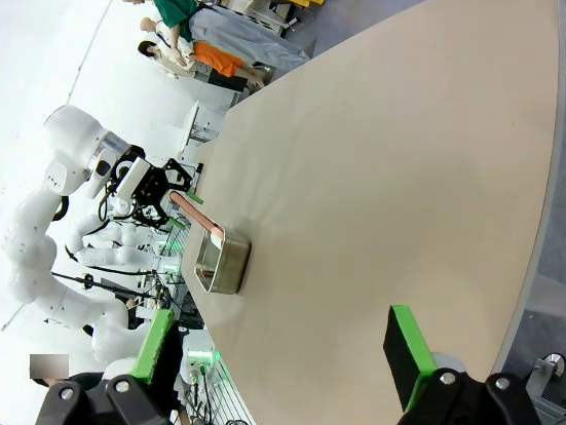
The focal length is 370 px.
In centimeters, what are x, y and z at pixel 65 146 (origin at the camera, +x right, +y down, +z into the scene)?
(-40.8, -12.5, 60.9)

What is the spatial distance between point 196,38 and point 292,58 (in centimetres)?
69.9

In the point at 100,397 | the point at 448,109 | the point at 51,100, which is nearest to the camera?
the point at 100,397

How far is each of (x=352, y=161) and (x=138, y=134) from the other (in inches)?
187.36

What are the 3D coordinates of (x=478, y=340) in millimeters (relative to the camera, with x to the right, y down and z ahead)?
(138, 90, 228)

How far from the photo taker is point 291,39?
390.2 cm

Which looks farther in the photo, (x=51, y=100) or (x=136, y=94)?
(x=136, y=94)

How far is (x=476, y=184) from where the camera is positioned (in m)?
0.27

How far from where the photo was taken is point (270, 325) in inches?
20.75

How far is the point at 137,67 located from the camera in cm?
456.0

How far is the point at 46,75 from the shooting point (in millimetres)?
3963

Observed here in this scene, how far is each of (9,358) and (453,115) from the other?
15.350 feet

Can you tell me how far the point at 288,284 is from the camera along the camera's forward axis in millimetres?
517

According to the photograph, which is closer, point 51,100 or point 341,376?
point 341,376

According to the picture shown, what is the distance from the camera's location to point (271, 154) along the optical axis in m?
0.73

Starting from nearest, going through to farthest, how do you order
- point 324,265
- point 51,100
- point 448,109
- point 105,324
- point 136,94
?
point 448,109 → point 324,265 → point 105,324 → point 51,100 → point 136,94

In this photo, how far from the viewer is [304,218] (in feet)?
1.72

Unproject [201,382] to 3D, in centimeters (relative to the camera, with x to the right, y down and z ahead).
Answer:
(-26.3, 54.5, 109.4)

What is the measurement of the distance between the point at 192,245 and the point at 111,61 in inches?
172.23

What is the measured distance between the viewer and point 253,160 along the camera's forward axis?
32.60 inches

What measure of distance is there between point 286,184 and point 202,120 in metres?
4.62

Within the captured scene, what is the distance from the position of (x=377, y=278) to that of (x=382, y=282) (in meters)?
0.01

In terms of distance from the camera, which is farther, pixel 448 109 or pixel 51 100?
pixel 51 100
